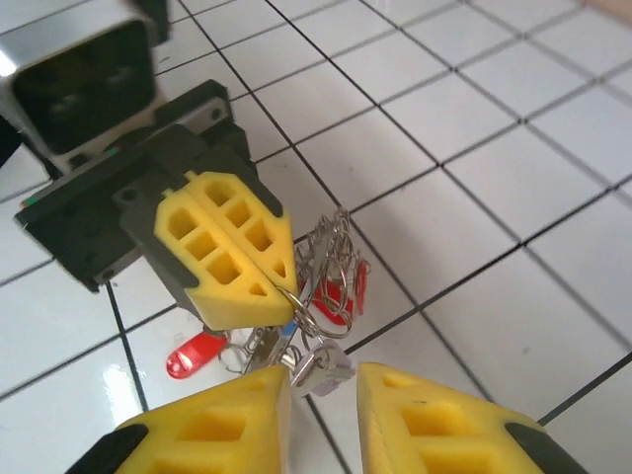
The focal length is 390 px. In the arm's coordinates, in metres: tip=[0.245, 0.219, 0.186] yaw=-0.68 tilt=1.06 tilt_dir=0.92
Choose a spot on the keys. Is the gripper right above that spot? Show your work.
Keys: at (318, 367)
Going straight down, the gripper lands at: (338, 457)
Offset right in the image ≈ -0.006 m
Offset up in the image ≈ 0.021 m
Image right, in the arm's axes = (cos(yaw), sin(yaw)) = (cos(-0.68), sin(-0.68)) = (0.778, -0.629)
Image up, in the arm's axes = (-sin(yaw), cos(yaw)) = (0.629, 0.778)
Move = offset right × image right + offset up × image up = -0.006 × (0.778, -0.629) + 0.021 × (0.629, 0.778) = (0.009, 0.020) m
Target = tip + move = (0.245, 0.219) + (0.009, 0.020) = (0.254, 0.239) m
Length of the move = √(0.009² + 0.020²) = 0.022 m
Lined up (within 0.02 m)? 0.022 ≥ 0.02, so no
